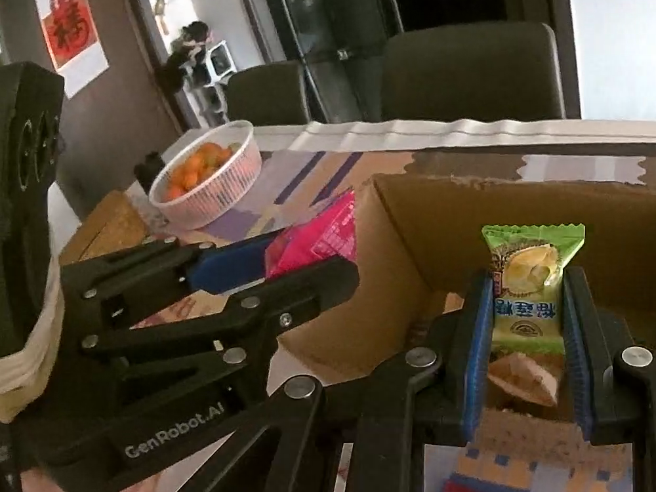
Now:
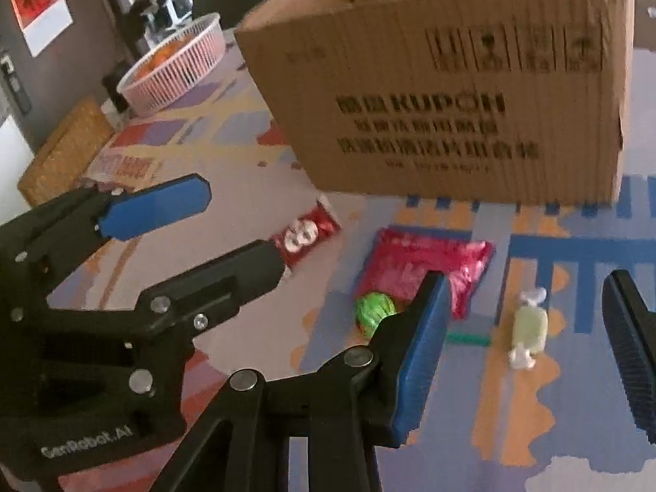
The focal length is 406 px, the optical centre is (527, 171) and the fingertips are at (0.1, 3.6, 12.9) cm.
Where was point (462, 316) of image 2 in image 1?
out of view
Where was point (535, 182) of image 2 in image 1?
[588, 445]
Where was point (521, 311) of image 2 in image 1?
out of view
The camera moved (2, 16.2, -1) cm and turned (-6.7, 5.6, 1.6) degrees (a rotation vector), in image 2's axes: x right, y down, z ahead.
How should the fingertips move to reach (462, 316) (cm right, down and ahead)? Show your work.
Same point in image 1: out of view, so can't triangulate
Depth: about 20.9 cm
Right of the camera: about -3.5 cm
Down from the camera: about 7.9 cm
From the fingertips = (right, down, depth) - fingertips = (-3.5, 7.9, 20.9) - (0.1, 3.6, 12.9) = (-3.6, 4.3, 8.0) cm
Between the fingers? no
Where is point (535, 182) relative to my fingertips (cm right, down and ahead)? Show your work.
Same point in image 1: (588, 445)
Lens distortion: too large to triangulate
Depth: about 24.8 cm
Right of the camera = (x - centre x) * depth / focal length = (535 - 527) * 24.8 / 406 = 0.5 cm
Down from the camera = (y - centre y) * depth / focal length = (182 - 171) * 24.8 / 406 = 0.7 cm
From the fingertips = (right, down, depth) - fingertips = (0.5, 0.7, 24.8) - (0.1, 3.6, 12.9) = (0.4, -2.9, 11.9) cm
Between the fingers? no
